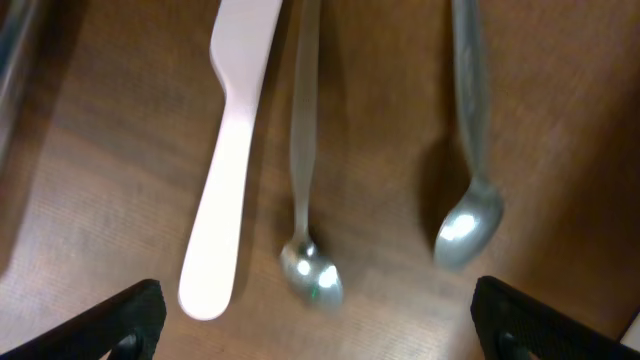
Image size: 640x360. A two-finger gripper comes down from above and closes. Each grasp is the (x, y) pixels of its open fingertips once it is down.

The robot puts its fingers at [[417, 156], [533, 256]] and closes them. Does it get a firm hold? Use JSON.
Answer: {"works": true}

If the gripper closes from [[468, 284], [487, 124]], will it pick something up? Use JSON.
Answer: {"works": false, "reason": "slips"}

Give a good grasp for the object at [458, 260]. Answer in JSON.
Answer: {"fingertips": [[428, 187], [501, 262]]}

